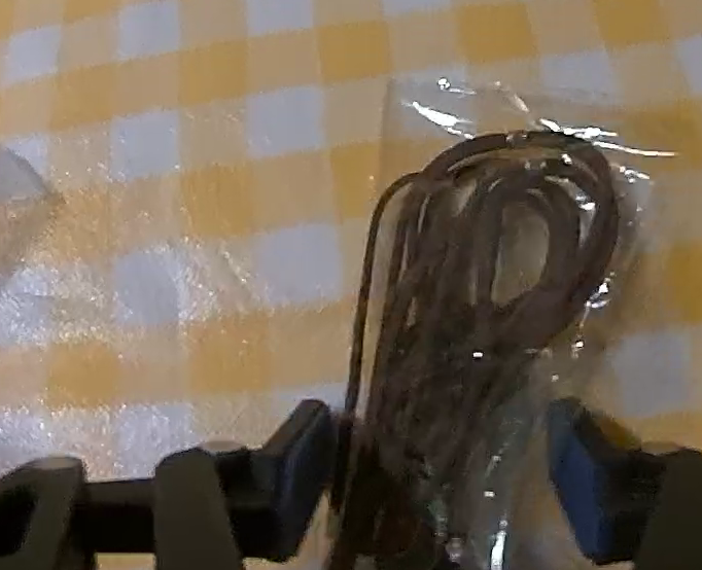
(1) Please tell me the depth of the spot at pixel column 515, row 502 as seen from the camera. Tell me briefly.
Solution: The camera is 5.5 inches from the spot at pixel column 515, row 502.
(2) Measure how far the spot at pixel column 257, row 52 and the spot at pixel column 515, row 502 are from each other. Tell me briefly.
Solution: Roughly 5.3 inches.
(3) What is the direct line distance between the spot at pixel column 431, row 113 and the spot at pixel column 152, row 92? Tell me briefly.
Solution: approx 3.1 inches
